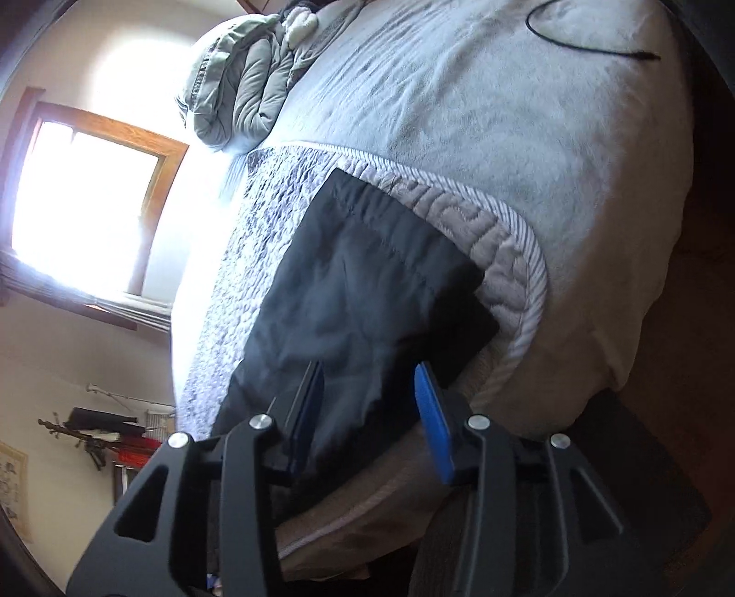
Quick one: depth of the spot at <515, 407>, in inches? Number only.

6.1

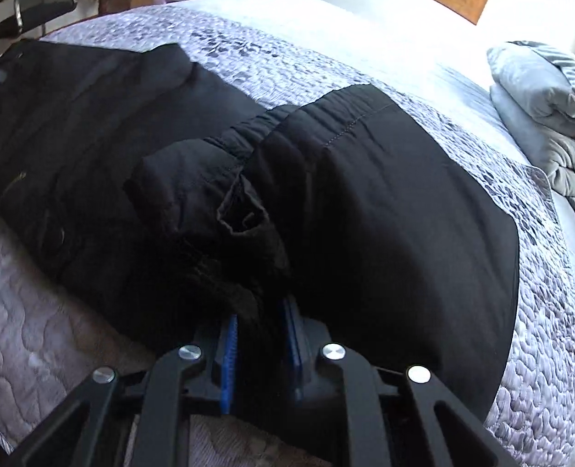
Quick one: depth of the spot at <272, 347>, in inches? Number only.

4.2

